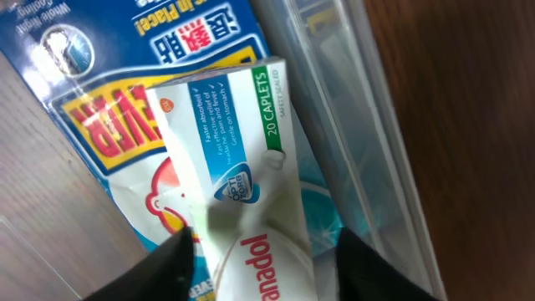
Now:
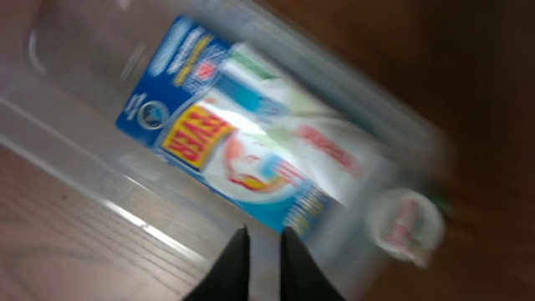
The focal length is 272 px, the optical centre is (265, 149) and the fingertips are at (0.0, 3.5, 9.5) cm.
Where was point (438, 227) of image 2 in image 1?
out of view
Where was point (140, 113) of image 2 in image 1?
[43, 32]
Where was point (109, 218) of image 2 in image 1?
out of view
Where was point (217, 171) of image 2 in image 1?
[133, 183]
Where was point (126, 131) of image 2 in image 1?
[4, 39]
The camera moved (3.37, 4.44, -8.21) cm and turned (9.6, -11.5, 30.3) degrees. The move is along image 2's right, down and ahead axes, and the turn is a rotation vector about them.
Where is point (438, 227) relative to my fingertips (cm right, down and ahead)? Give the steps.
Same point in image 1: out of view, so can't triangulate
Depth by eye ≈ 23.3 cm
Right of the camera ≈ 15.0 cm
Down from the camera ≈ 6.8 cm
From the fingertips = (right, down, depth) - fingertips = (15.0, 6.8, 23.3) - (0.0, 3.5, 9.5) = (15.0, 3.3, 13.8) cm
Is that point where the fingertips would close? no
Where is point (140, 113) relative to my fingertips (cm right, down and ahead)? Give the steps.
Same point in image 1: (43, 32)
Lens distortion: small
With the camera's turn undone = (43, 32) rotated by (-9.6, 11.5, -30.3) degrees = (111, 186)
Shift in y = 186 - 113 = 73 px
Pixels from centre = 186 - 149 = 37 px
Depth = (focal length × move down - pixels from centre × move ahead) / shift = (272 × 4.44 - 37 × (-8.21)) / 73 = (1207.68 - (-303.77)) / 73 = 1511.45 / 73 = 20.7 cm
Right of the camera = (x - centre x) × depth / focal length = (140 - 265) × 20.7 / 272 = -9.5 cm
Down from the camera = (y - centre y) × depth / focal length = (113 - 149) × 20.7 / 272 = -2.7 cm
From the fingertips = (right, down, depth) - fingertips = (-9.5, -2.7, 20.7) - (0.0, 3.5, 9.5) = (-9.5, -6.2, 11.2) cm
Is that point where the fingertips would close? no
